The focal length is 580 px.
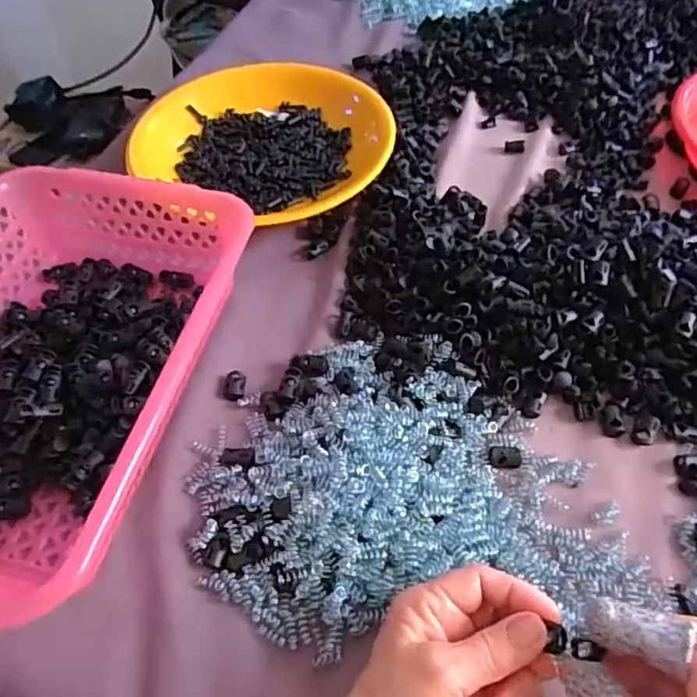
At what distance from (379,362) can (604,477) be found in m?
0.17

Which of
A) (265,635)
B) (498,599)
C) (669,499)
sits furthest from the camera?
(669,499)

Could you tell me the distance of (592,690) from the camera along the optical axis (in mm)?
251

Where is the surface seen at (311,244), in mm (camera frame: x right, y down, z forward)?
(-32, -90, 499)

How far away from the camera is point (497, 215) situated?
51.0 centimetres

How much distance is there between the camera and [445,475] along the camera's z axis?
1.178 ft

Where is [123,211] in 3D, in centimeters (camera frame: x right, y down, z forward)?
(-17.9, -10.9, 46.0)

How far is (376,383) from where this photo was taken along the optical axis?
0.40 meters

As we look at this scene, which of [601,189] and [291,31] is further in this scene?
[291,31]

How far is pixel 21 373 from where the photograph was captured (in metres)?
0.40

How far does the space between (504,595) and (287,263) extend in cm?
30.9

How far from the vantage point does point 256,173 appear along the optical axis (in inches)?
21.33

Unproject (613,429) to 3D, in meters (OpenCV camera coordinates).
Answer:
(0.178, 0.054, 0.389)

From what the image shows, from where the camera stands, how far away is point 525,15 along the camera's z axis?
0.68 meters

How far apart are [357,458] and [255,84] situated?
0.44 m

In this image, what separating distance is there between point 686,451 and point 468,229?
0.24m

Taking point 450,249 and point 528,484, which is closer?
point 528,484

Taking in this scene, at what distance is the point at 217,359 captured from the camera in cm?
43.1

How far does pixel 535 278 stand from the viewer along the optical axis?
42.0cm

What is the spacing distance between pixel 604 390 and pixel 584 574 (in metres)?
0.13

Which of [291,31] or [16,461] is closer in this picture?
[16,461]

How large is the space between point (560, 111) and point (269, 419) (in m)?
0.44

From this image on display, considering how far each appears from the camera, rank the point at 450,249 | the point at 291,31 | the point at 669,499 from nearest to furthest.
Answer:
the point at 669,499, the point at 450,249, the point at 291,31
